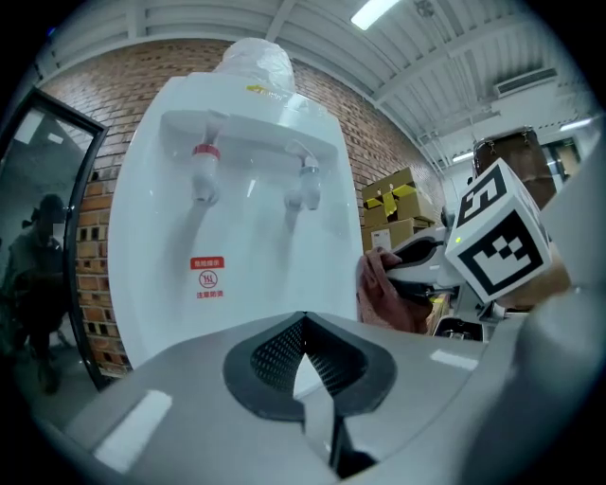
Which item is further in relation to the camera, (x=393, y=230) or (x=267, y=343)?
(x=393, y=230)

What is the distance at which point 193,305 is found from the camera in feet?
0.39

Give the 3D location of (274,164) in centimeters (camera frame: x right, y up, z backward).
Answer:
(-3.9, 10.6, -18.3)

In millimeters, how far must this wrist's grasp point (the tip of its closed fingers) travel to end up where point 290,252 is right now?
83

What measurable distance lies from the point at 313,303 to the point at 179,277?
0.16 metres

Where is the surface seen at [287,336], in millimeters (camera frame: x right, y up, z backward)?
(-9, -59, -79)

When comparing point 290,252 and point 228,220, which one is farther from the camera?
point 290,252

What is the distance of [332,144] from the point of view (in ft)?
0.65

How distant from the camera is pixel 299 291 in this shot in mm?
178

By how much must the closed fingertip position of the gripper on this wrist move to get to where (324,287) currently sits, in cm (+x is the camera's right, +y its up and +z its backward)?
(2.3, -1.2, -8.5)

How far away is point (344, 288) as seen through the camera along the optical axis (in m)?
0.20

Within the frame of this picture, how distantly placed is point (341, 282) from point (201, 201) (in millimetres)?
206

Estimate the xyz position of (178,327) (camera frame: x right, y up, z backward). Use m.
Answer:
(-0.125, -0.087, -0.105)

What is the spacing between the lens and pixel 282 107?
0.522 feet

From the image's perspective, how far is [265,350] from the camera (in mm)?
62

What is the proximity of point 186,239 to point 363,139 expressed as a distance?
55.51 inches

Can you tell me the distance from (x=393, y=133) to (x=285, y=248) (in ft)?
7.80

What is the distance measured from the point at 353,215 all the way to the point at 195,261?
20.8 centimetres

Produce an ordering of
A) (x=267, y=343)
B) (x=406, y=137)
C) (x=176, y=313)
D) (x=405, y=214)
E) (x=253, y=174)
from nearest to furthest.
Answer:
(x=267, y=343) < (x=176, y=313) < (x=253, y=174) < (x=405, y=214) < (x=406, y=137)

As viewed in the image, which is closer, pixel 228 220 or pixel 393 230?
pixel 228 220

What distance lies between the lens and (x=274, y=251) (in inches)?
6.67

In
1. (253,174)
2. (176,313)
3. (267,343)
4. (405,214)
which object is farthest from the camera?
(405,214)

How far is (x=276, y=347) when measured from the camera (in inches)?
2.77

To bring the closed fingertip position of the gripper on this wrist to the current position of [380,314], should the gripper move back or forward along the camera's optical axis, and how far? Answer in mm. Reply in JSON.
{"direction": "forward", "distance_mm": 41}

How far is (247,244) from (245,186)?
0.234ft

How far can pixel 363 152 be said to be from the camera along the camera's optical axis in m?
0.99

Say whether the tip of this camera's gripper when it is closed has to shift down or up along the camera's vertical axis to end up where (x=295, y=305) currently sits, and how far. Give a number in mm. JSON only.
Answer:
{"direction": "down", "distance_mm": 28}
